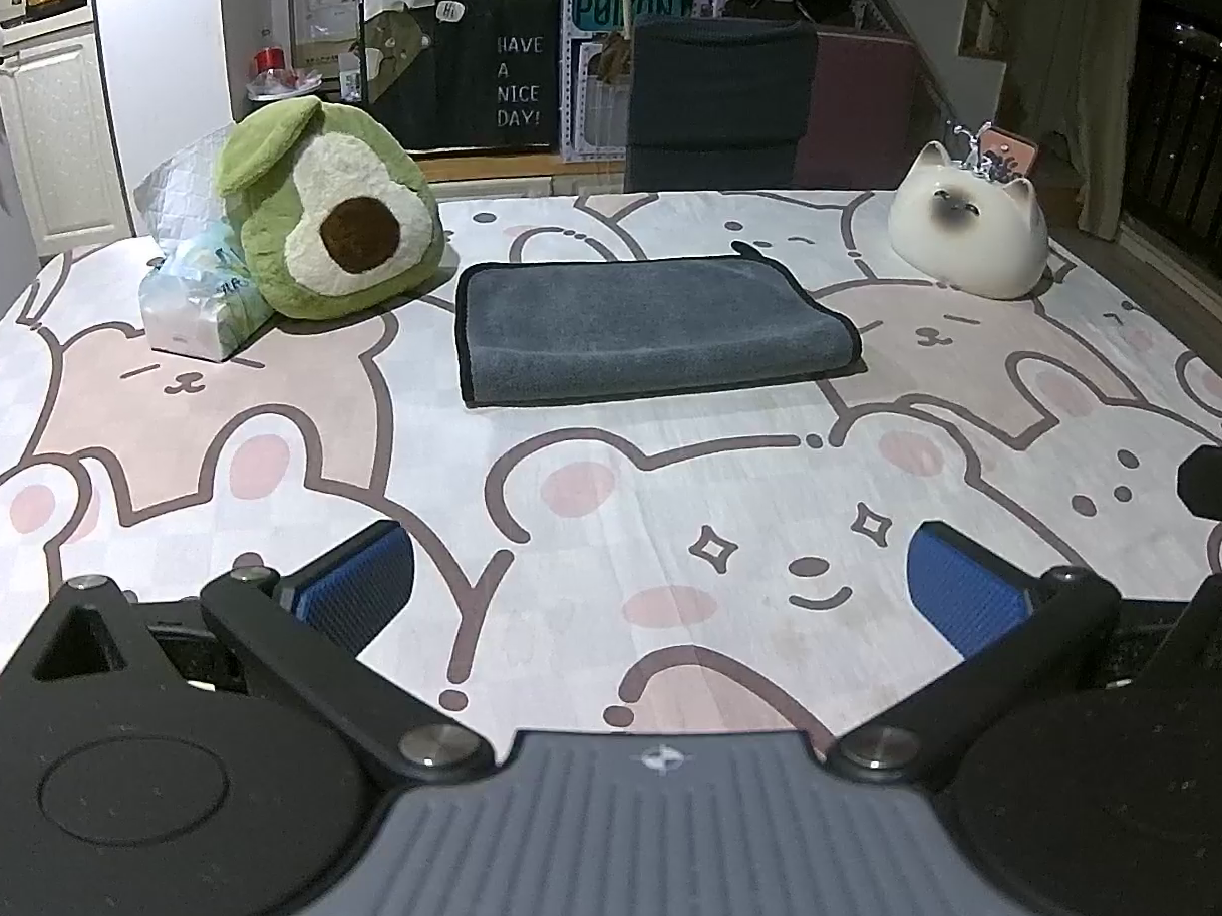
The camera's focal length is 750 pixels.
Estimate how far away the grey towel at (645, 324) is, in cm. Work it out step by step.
Real size ~ 30.1 cm
Edges: (454, 340), (833, 310)
Size in pixels = sqrt((833 - 454)**2 + (340 - 310)**2) = 380 px
Distance = focal length * real size / size in pixels = 750 * 30.1 / 380 = 59.4 cm
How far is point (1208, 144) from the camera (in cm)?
233.6
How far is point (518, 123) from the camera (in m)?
2.237
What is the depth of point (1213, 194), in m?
2.353
